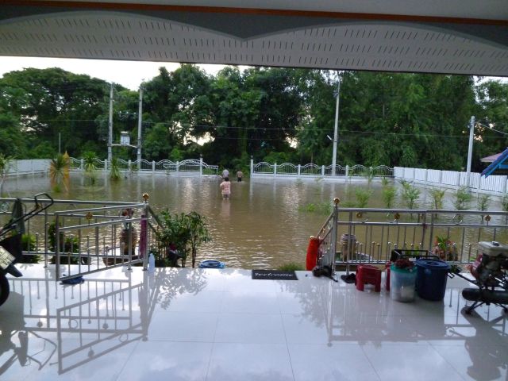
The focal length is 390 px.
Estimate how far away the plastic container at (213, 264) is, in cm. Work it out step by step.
Edge pixels: (198, 263), (224, 264)
Physical size ~ 36.6 cm
Apparent size = sqrt((224 - 198)**2 + (264 - 263)**2) = 26 px
Depth = focal length * physical size / apparent size = 390 * 36.6 / 26 = 549.0 cm
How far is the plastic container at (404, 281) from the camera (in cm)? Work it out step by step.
Edge pixels: (403, 268), (403, 302)
Physical size ~ 34.8 cm
Apparent size = 302 - 268 = 34 px
Depth = focal length * physical size / apparent size = 390 * 34.8 / 34 = 399.2 cm
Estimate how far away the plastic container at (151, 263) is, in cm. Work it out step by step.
Edge pixels: (151, 252), (151, 270)
Physical size ~ 21.9 cm
Apparent size = 270 - 252 = 18 px
Depth = focal length * physical size / apparent size = 390 * 21.9 / 18 = 474.5 cm
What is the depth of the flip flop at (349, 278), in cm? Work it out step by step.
Edge pixels: (340, 278), (355, 278)
Physical size ~ 18.1 cm
Apparent size = 355 - 340 = 15 px
Depth = focal length * physical size / apparent size = 390 * 18.1 / 15 = 470.6 cm
